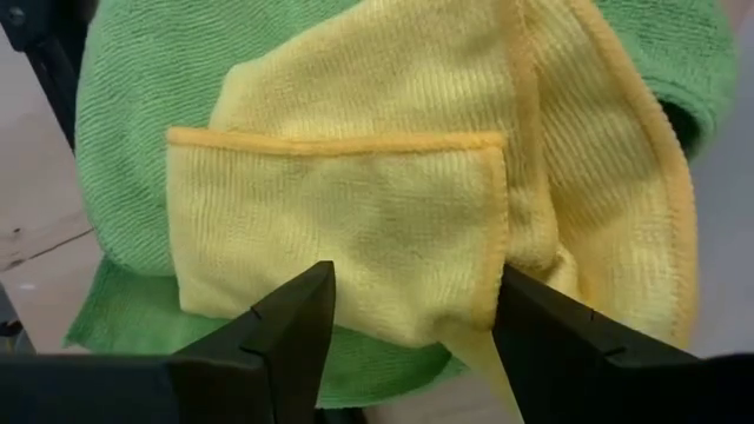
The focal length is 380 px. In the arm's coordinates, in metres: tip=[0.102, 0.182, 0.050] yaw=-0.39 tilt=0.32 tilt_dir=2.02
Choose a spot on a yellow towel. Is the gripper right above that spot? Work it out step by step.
Yellow towel: at (389, 212)
Spot straight below the gripper: (415, 281)
Error right in the picture ≈ -0.006 m
Error up in the picture ≈ 0.020 m
Picture right, in the arm's axes = (cos(yaw), sin(yaw)) = (cos(-0.39), sin(-0.39)) = (0.925, -0.380)
Picture up, in the arm's axes = (-sin(yaw), cos(yaw)) = (0.380, 0.925)
Move = error right * picture right + error up * picture up = -0.006 * (0.925, -0.380) + 0.020 * (0.380, 0.925) = (0.002, 0.021) m
New position = tip + move = (0.102, 0.182) + (0.002, 0.021) = (0.104, 0.203) m
Length of the move = sqrt(0.002^2 + 0.021^2) = 0.021 m
Lined up (within 0.02 m)? 0.021 >= 0.02, so no
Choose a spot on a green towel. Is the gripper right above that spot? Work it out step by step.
Green towel: at (153, 130)
Spot straight below the gripper: (415, 281)
Error right in the picture ≈ -0.108 m
Error up in the picture ≈ 0.047 m
Picture right, in the arm's axes = (cos(yaw), sin(yaw)) = (cos(-0.39), sin(-0.39)) = (0.925, -0.380)
Picture up, in the arm's axes = (-sin(yaw), cos(yaw)) = (0.380, 0.925)
Move = error right * picture right + error up * picture up = -0.108 * (0.925, -0.380) + 0.047 * (0.380, 0.925) = (-0.082, 0.085) m
New position = tip + move = (0.102, 0.182) + (-0.082, 0.085) = (0.020, 0.267) m
Length of the move = sqrt((-0.082)^2 + 0.085^2) = 0.118 m
Lined up (within 0.02 m)? 0.118 >= 0.02, so no
